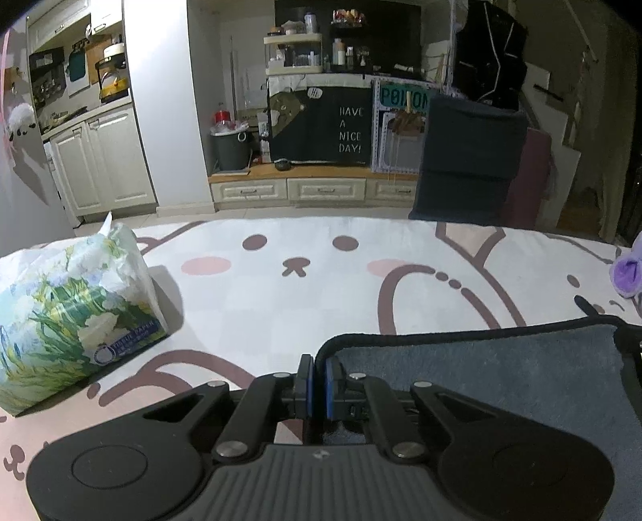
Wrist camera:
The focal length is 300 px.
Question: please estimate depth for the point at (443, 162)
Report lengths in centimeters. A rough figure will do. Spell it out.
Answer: Eighty-one centimetres

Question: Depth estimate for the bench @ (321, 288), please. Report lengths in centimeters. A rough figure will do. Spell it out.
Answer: Twenty-four centimetres

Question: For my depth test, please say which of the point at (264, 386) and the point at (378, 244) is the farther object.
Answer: The point at (378, 244)

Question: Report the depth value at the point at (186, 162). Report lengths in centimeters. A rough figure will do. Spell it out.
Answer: One hundred sixty-three centimetres

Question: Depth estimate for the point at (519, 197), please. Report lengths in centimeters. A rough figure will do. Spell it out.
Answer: One hundred forty-six centimetres

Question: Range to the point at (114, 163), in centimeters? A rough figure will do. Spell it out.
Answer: One hundred fifty-nine centimetres

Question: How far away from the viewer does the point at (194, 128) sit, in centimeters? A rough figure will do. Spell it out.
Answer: One hundred forty-eight centimetres

